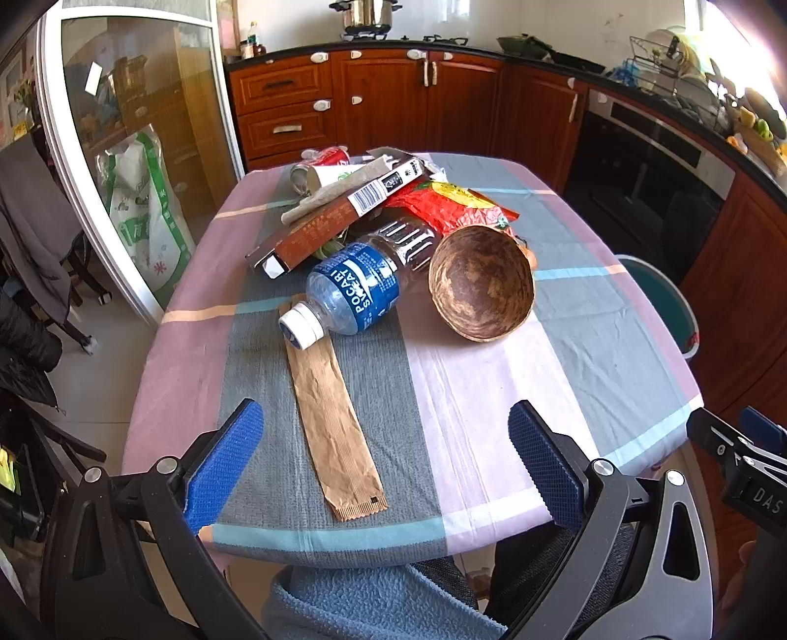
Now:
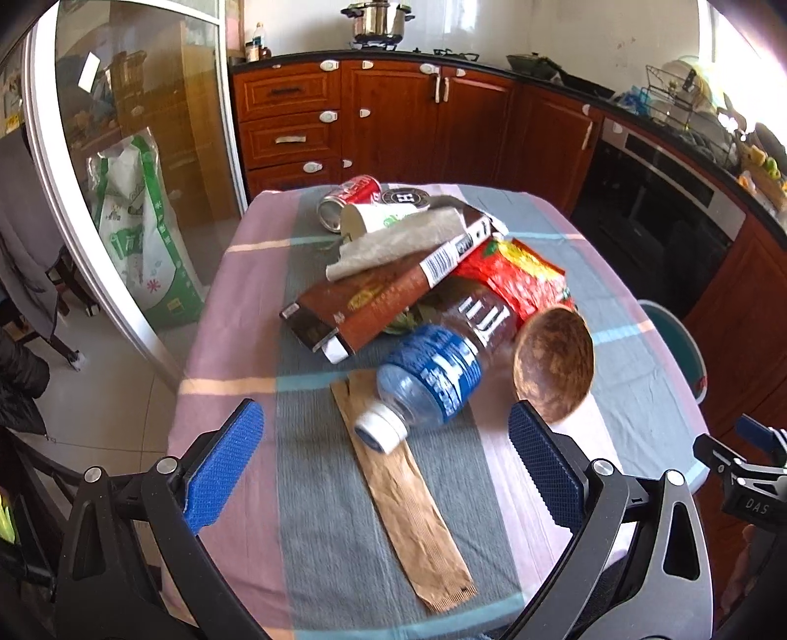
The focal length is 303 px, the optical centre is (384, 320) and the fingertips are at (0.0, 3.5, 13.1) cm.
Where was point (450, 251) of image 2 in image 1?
[377, 186]
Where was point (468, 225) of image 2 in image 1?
[396, 165]
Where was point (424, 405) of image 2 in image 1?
[336, 303]
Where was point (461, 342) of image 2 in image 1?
[377, 255]
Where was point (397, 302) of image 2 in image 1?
[326, 227]
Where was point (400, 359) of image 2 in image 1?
[319, 266]
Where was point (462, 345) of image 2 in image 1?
[379, 259]
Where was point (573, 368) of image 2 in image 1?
[513, 292]
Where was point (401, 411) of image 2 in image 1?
[318, 311]
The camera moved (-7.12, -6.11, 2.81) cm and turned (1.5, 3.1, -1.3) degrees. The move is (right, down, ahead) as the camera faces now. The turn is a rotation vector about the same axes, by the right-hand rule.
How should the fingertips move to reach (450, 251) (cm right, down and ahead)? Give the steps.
Same point in image 1: (377, 186)
Lens distortion: small
Corrected for the turn = (377, 186) rotated by (-1.5, -3.1, 1.3) degrees = (364, 195)
Parallax in x = 364 - 450 = -86 px
Pixels from centre = 364 - 384 = -20 px
Depth = (focal length * move right - pixels from centre * move ahead) / parallax = (303 * (-7.12) - (-20) * 2.81) / (-86) = (-2157.36 - (-56.2)) / (-86) = -2101.16 / (-86) = 24.4 cm
Right of the camera ≈ 5.5 cm
Down from the camera ≈ -5.7 cm
From the fingertips = (right, down, depth) - fingertips = (5.5, -5.7, 24.4) - (0.0, 3.5, 13.1) = (5.5, -9.2, 11.3) cm
Between the fingers? no
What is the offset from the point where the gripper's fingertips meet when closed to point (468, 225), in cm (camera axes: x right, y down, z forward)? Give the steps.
Same point in image 1: (396, 165)
Lens distortion: small
Corrected for the turn = (396, 165) rotated by (-1.5, -3.1, 1.3) degrees = (383, 175)
Parallax in x = 383 - 468 = -85 px
Pixels from centre = 383 - 384 = -1 px
Depth = (focal length * move right - pixels from centre * move ahead) / parallax = (303 * (-7.12) - (-1) * 2.81) / (-85) = (-2157.36 - (-2.81)) / (-85) = -2154.55 / (-85) = 25.3 cm
Right of the camera ≈ 7.5 cm
Down from the camera ≈ -8.5 cm
From the fingertips = (right, down, depth) - fingertips = (7.5, -8.5, 25.3) - (0.0, 3.5, 13.1) = (7.5, -12.0, 12.2) cm
Between the fingers? no
